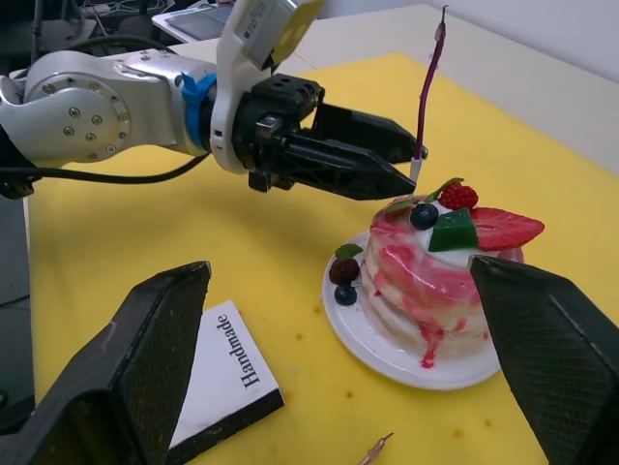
i need the depth for the spot at (402, 358)
Answer:
8.4 inches
Is the spot at (347, 435) farther from the camera than the spot at (280, 183)? Answer yes or no.
Answer:
no
Which of these is closer to the viewer: the spot at (158, 428) or the spot at (310, 286)?
Answer:
the spot at (158, 428)
Who is nearer to the camera, the spot at (108, 63) or the spot at (521, 234)?
Answer:
the spot at (521, 234)
Let me check the distance from the spot at (280, 183) to the spot at (402, 358).
Answer:
4.9 inches
How far do you reckon the spot at (158, 428) is from the spot at (521, 234)?
Answer:
7.1 inches
